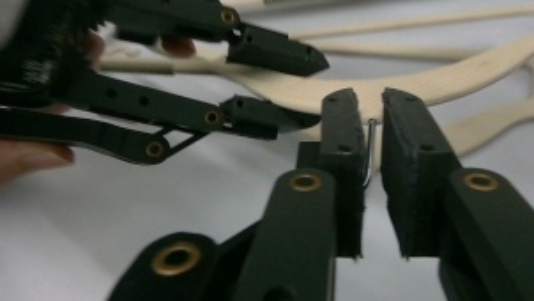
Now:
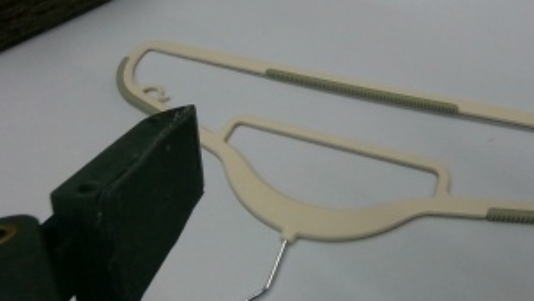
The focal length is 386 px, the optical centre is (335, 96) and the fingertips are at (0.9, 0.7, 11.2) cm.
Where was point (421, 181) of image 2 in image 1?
[511, 83]
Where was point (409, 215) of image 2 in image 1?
[505, 124]
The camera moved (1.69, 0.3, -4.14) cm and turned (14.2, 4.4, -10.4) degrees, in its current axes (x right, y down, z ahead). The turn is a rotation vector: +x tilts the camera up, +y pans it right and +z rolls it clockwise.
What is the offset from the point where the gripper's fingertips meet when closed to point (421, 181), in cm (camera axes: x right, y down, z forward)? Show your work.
In image 1: (511, 83)
Lens distortion: small
With the camera's turn undone = (511, 83) rotated by (-14.2, -4.4, 10.4) degrees = (472, 208)
Disparity in x = 472 - 421 = 51 px
Pixels from centre = 472 - 335 = 137 px
Depth = (focal length * move right - pixels from centre * move ahead) / disparity = (386 * 1.69 - 137 * (-4.14)) / 51 = (652.34 - (-567.18)) / 51 = 1219.52 / 51 = 23.9 cm
Right of the camera = (x - centre x) * depth / focal length = (421 - 335) * 23.9 / 386 = 5.3 cm
Down from the camera = (y - centre y) * depth / focal length = (181 - 96) * 23.9 / 386 = 5.3 cm
Offset = (right, down, depth) - fingertips = (5.3, 5.3, 23.9) - (0.9, 0.7, 11.2) = (4.4, 4.6, 12.7) cm
Is that point where the fingertips would close? no
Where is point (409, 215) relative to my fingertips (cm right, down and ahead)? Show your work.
In image 1: (505, 124)
Lens distortion: small
With the camera's turn undone = (505, 124) rotated by (-14.2, -4.4, 10.4) degrees = (463, 250)
Disparity in x = 463 - 409 = 54 px
Pixels from centre = 463 - 335 = 128 px
Depth = (focal length * move right - pixels from centre * move ahead) / disparity = (386 * 1.69 - 128 * (-4.14)) / 54 = (652.34 - (-529.92)) / 54 = 1182.26 / 54 = 21.9 cm
Right of the camera = (x - centre x) * depth / focal length = (409 - 335) * 21.9 / 386 = 4.2 cm
Down from the camera = (y - centre y) * depth / focal length = (215 - 96) * 21.9 / 386 = 6.8 cm
Offset = (right, down, depth) - fingertips = (4.2, 6.8, 21.9) - (0.9, 0.7, 11.2) = (3.3, 6.1, 10.7) cm
Is that point where the fingertips would close? no
